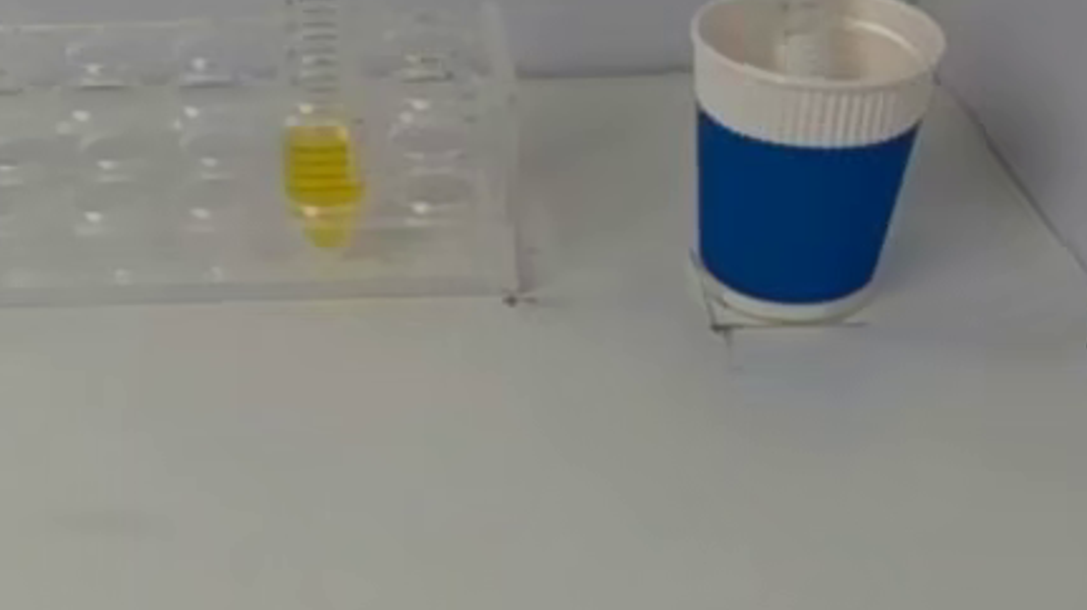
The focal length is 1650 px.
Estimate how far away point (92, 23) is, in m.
0.69
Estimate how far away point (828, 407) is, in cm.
49.7
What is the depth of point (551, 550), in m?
0.45
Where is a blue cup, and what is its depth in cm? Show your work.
Location: (805, 137)
Opposite edges: (697, 157), (911, 153)
Apparent span = √((911 - 697)² + (157 - 153)²) = 214 px
Physical span ≈ 6.4 cm
Depth = focal length · physical span / apparent span = 1650 · 6.4 / 214 = 49.3 cm
